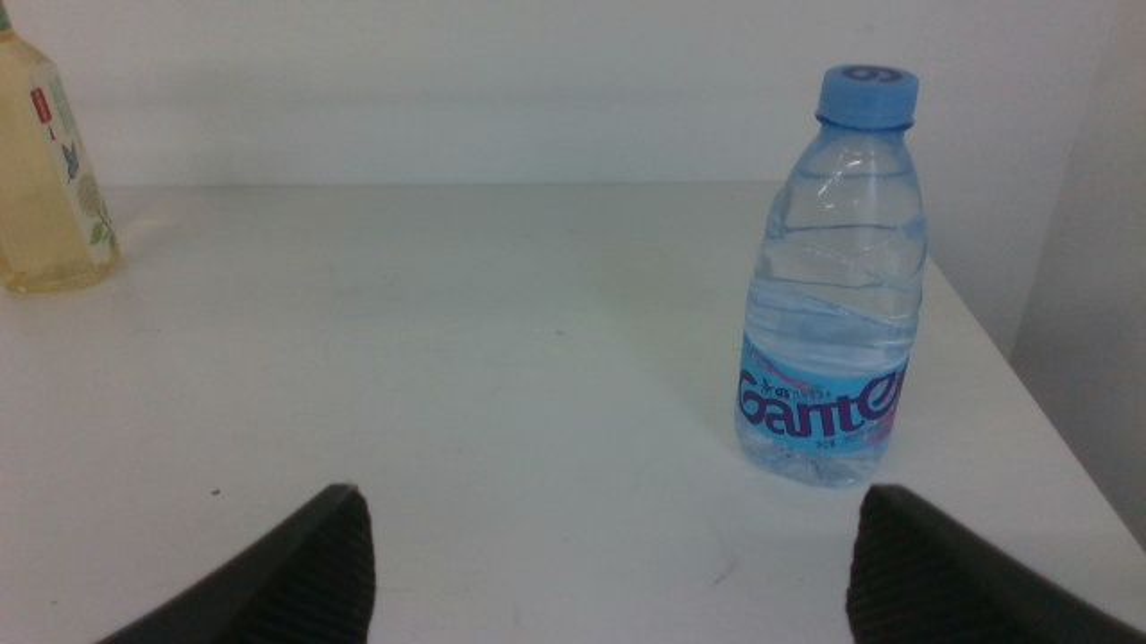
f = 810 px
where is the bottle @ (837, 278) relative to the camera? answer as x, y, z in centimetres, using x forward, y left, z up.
(29.2, -9.5, 1.5)
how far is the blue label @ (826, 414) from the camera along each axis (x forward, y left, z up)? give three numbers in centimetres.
(31.5, -9.8, -3.6)
